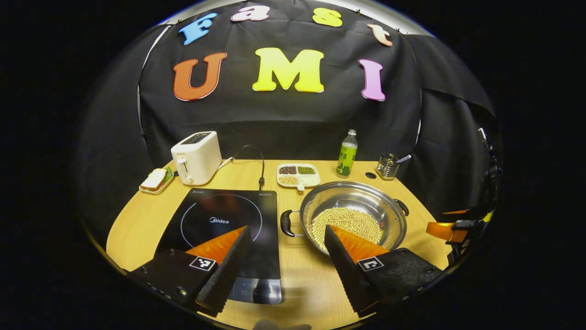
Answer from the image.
- distance from camera to the point at [310, 105]: 64 cm
- camera-nearest of the point at [379, 152] and the point at [338, 190]: the point at [338, 190]
- the point at [192, 82] depth value: 49 cm
- distance from camera to the point at [315, 102]: 64 cm
- farther target (the point at [215, 199], the point at [272, 63]): the point at [272, 63]
- distance the point at [272, 63] to the point at [310, 105]: 30 cm
